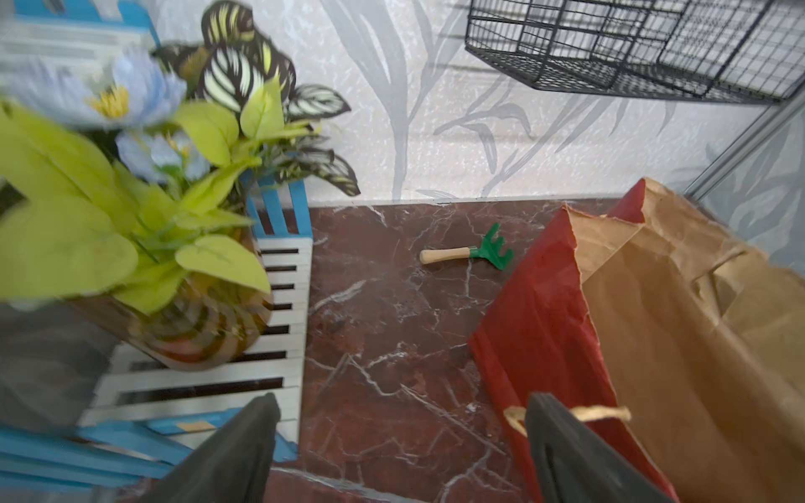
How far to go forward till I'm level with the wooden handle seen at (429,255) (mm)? 348 millimetres
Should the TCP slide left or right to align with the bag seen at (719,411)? right
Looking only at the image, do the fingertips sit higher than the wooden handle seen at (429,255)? no
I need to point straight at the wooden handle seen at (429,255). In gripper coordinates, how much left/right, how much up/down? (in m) right 0.047 metres, down 0.130 metres
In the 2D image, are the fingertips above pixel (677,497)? yes
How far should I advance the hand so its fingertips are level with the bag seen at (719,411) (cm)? 8.9 centimetres
